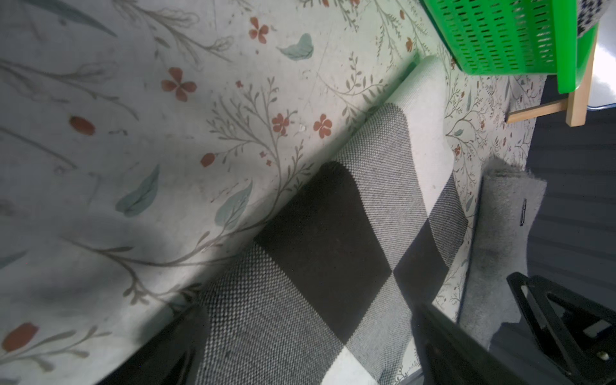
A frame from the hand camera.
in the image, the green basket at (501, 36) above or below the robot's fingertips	above
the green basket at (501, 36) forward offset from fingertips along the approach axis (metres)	0.173
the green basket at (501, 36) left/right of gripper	right
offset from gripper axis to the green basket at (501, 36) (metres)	0.177 right / 0.117 up
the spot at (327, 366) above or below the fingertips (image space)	below
